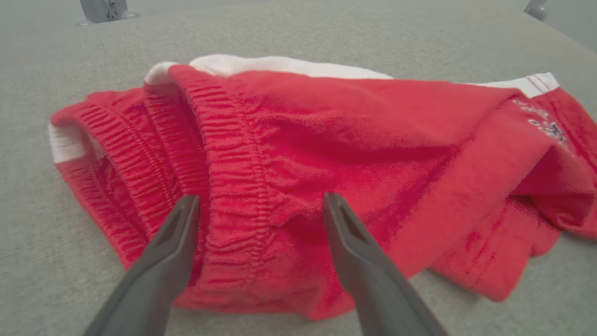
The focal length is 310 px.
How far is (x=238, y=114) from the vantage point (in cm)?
10.7

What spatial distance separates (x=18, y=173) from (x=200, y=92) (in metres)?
0.115

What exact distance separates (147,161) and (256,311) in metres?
0.075

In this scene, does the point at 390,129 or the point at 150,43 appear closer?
the point at 390,129

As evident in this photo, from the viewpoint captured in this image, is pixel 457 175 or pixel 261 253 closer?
pixel 261 253

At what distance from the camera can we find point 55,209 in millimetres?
131

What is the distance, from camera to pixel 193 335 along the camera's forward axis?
11.4cm

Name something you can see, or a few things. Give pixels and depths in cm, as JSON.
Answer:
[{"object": "elastic waistband", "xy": [233, 149], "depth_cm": 10.2}]

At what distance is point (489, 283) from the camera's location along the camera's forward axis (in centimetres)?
14.6

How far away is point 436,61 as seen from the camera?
0.976 feet

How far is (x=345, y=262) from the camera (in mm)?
84

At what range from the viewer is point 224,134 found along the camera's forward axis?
0.102m

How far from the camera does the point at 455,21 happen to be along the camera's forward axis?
0.385 meters

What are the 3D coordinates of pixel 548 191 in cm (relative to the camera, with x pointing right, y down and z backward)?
(13.1, 1.2, -17.0)

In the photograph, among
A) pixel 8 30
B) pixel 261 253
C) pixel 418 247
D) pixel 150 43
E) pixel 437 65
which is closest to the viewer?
pixel 261 253

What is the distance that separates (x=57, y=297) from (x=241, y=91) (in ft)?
0.361

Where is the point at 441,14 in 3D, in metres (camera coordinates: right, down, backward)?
(0.172, -0.186, -0.392)

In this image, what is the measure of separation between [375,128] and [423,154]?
0.028 meters
